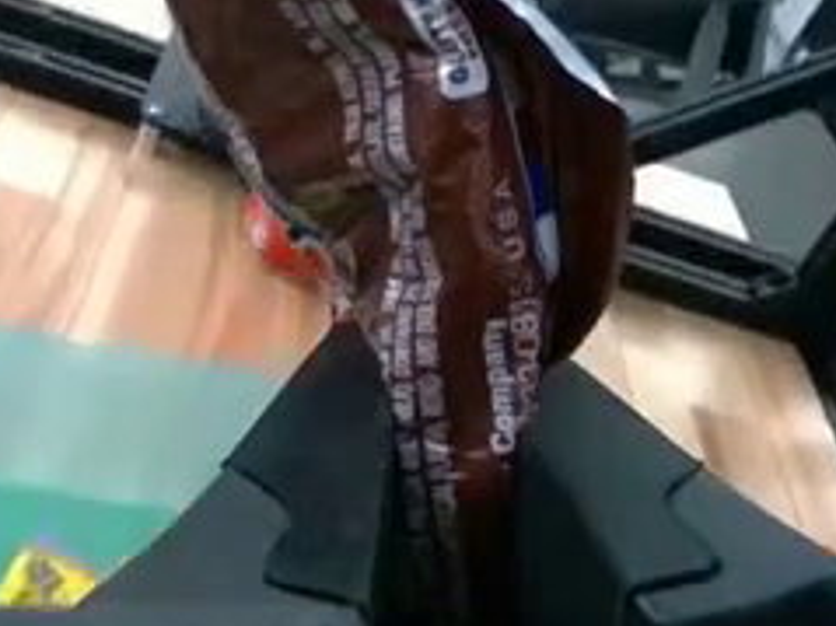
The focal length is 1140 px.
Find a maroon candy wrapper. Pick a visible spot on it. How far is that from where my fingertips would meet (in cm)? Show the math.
Where the fingertips would meet: pixel (430, 385), depth ≈ 11.0 cm
Maroon candy wrapper: pixel (372, 124), depth ≈ 8.6 cm
Ahead = object depth − fingertip depth = 8.6 − 11.0 = -2.4 cm
Right of the fingertips ≈ -0.7 cm
Down from the fingertips ≈ -2.4 cm
Total distance = √(ahead² + right² + down²) = √((-2.4)² + (-0.7)² + (-2.4)²) = 3.5 cm
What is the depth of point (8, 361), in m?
0.39
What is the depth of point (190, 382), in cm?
41.0
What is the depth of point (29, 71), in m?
0.64
